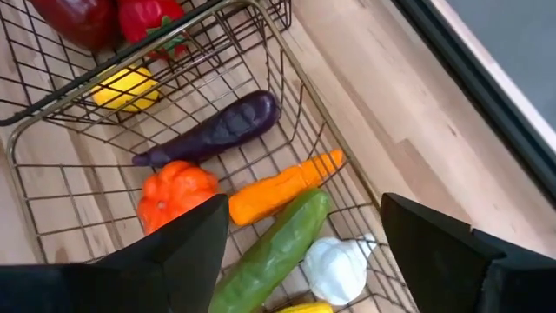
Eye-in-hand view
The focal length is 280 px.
Input: To set a cup at the far right of the pair in the image, next to which object should it go, the orange pumpkin or the cucumber?
Output: The cucumber
Input: From the camera's view, which of left or right makes the statement 'the orange pumpkin lies to the ___ of the carrot' untrue?
Output: Right
Input: If the gripper closed right now aiming at the eggplant, on which side of the gripper, from the camera's view, would the eggplant be left behind, right or left?
Output: Left
